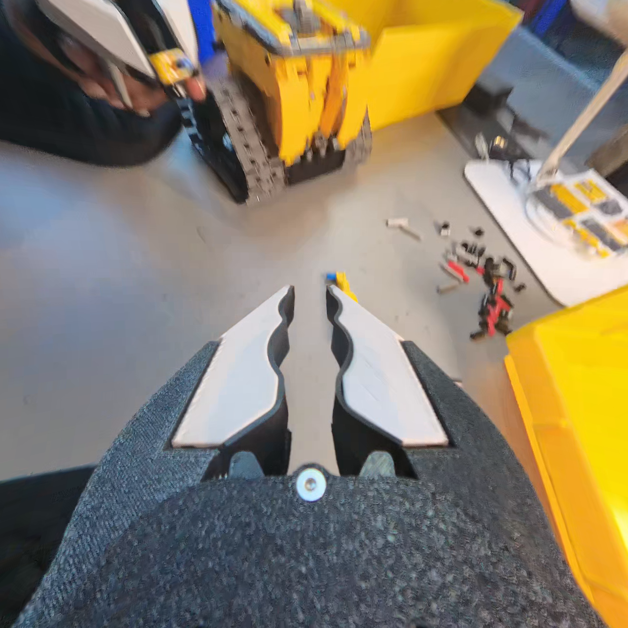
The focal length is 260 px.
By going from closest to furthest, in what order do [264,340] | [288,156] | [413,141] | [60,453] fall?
[264,340] < [60,453] < [288,156] < [413,141]

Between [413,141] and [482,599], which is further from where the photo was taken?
[413,141]

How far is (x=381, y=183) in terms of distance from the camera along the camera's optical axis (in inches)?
12.06

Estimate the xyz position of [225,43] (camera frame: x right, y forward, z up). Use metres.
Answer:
(-0.070, 0.206, 0.212)

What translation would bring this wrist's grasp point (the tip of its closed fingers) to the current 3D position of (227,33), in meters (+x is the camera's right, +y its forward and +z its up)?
(-0.065, 0.045, 0.196)

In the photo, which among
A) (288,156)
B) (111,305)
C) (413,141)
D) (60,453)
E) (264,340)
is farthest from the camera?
(413,141)

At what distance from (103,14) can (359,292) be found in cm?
20.7

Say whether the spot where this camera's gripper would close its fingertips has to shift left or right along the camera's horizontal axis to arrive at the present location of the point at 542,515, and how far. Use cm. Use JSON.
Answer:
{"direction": "right", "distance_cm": 4.4}

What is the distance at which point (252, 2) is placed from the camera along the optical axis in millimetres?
188

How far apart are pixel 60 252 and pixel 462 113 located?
21.75 inches

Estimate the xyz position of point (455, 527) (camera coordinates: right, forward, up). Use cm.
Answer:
(2.5, 4.6, -3.7)

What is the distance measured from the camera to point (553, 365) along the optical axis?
0.167 metres

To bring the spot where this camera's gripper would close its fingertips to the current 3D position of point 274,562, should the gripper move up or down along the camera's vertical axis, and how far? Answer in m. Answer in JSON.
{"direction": "down", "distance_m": 0.054}

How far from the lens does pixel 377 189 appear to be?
301 millimetres

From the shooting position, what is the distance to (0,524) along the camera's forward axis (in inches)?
4.62

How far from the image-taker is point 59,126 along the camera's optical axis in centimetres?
23.5

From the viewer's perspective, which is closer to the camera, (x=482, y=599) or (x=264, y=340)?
(x=482, y=599)

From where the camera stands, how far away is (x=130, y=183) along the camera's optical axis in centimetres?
24.3

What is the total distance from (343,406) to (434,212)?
29.5cm

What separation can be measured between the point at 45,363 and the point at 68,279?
63 millimetres

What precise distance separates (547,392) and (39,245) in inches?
14.67

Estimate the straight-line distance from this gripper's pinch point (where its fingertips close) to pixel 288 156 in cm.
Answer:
14.0

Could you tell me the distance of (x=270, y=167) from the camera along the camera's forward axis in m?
0.228

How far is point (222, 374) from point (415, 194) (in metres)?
0.312

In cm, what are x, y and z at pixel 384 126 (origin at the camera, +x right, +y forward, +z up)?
(9.7, 36.3, 25.9)

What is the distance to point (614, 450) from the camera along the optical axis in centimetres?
19.8
